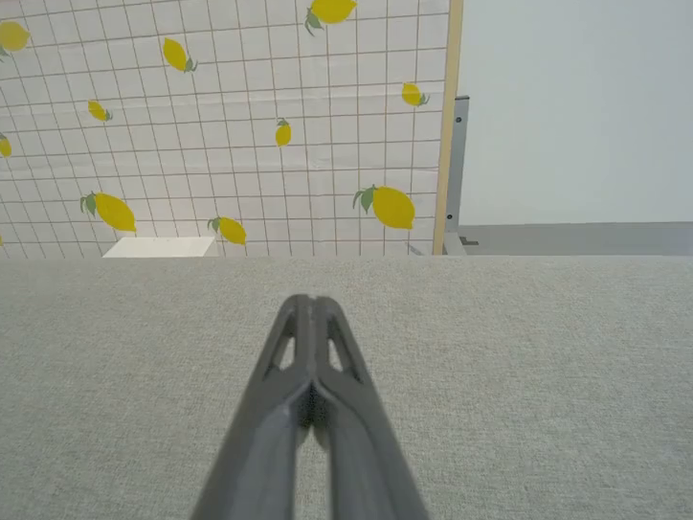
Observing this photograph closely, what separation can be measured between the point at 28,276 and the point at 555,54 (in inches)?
38.41

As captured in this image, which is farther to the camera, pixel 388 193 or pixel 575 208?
pixel 575 208

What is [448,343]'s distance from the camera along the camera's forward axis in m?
0.320

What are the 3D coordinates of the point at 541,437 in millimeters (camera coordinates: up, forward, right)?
(-91, 252, 100)

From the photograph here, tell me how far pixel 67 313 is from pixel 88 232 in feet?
2.463

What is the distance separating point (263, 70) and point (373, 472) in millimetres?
862

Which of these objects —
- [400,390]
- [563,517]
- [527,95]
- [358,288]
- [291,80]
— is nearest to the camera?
[563,517]

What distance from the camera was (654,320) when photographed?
34.5 cm

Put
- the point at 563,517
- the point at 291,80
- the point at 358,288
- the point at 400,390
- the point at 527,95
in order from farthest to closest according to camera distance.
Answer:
1. the point at 527,95
2. the point at 291,80
3. the point at 358,288
4. the point at 400,390
5. the point at 563,517

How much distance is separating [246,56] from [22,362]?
0.674 metres

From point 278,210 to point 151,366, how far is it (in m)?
0.684

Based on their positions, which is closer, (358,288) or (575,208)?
(358,288)

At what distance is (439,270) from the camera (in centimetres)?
42.0

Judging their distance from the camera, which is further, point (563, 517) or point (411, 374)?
point (411, 374)

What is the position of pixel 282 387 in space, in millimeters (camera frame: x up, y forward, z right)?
(-22, 80, -11)

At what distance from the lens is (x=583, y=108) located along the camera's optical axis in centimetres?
100.1

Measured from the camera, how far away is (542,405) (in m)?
0.272

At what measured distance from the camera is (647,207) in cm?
109.8

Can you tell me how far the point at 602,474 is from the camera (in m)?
0.233

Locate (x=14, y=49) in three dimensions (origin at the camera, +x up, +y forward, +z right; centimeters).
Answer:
(40.0, 82.4, -62.3)

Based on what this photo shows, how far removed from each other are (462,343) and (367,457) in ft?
0.862

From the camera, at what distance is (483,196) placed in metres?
1.105

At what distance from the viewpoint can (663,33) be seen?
0.929 meters
